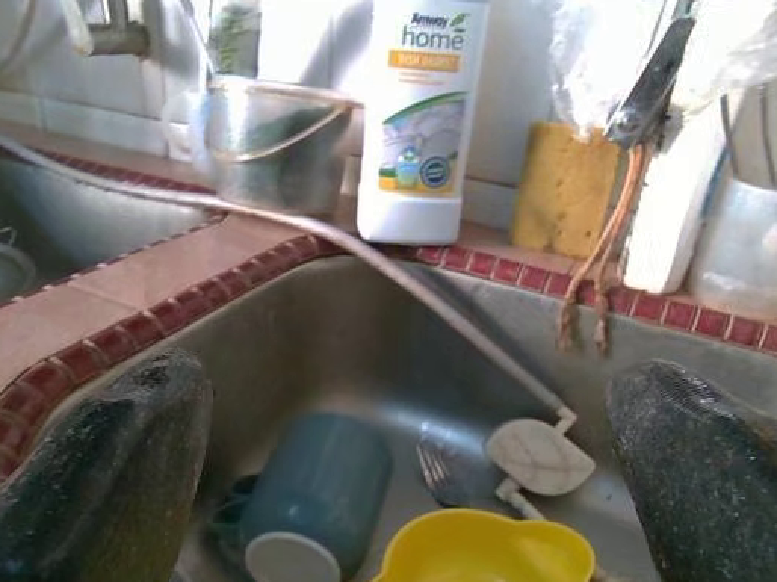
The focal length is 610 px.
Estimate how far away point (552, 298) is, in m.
0.430
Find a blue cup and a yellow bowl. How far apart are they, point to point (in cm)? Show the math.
Blue cup: at (307, 523), depth ≈ 34.2 cm
Yellow bowl: at (446, 557), depth ≈ 36.0 cm
Gap in the image plane ≈ 8.4 cm
Depth gap = 36.0 - 34.2 = 1.8 cm
Distance = sqrt(gap in the image plane^2 + depth gap^2) = sqrt(8.4^2 + 1.8^2) = 8.6 cm
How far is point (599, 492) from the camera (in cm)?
45.2
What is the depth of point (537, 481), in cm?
44.2
